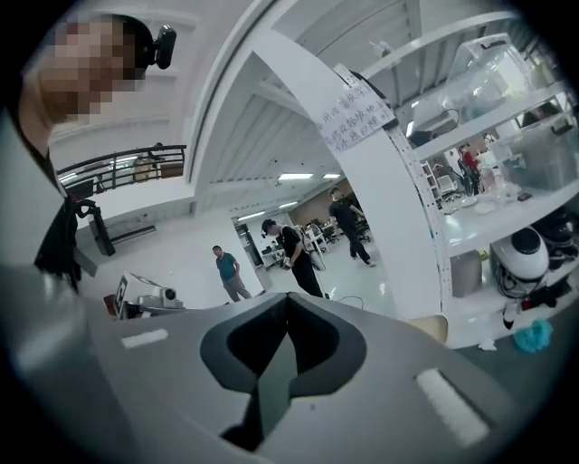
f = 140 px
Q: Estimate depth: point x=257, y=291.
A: approx. 358.5 centimetres
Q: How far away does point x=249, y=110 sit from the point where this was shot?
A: approx. 126.9 centimetres
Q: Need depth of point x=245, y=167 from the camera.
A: approx. 244.8 centimetres
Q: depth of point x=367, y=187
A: approx. 47.8 centimetres
